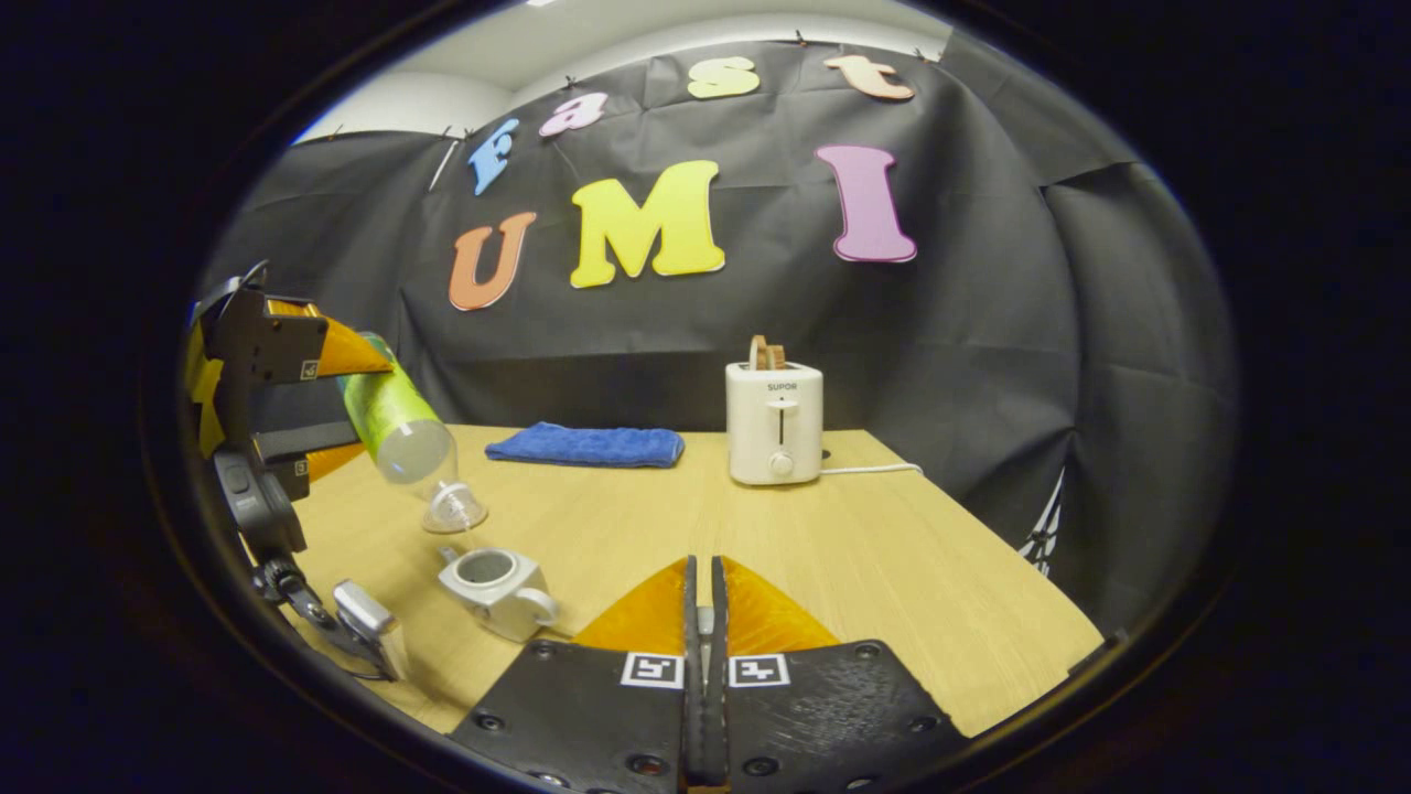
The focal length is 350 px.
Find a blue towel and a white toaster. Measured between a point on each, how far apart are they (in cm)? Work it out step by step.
Blue towel: pixel (624, 448), depth ~ 57.2 cm
White toaster: pixel (772, 395), depth ~ 42.1 cm
Gap in the image plane ~ 23.7 cm
Depth gap = 57.2 - 42.1 = 15.1 cm
Distance = sqrt(gap in the image plane**2 + depth gap**2) = sqrt(23.7**2 + 15.1**2) = 28.1 cm
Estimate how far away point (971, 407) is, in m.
0.524
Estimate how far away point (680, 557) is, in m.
0.296
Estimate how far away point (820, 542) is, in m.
0.303
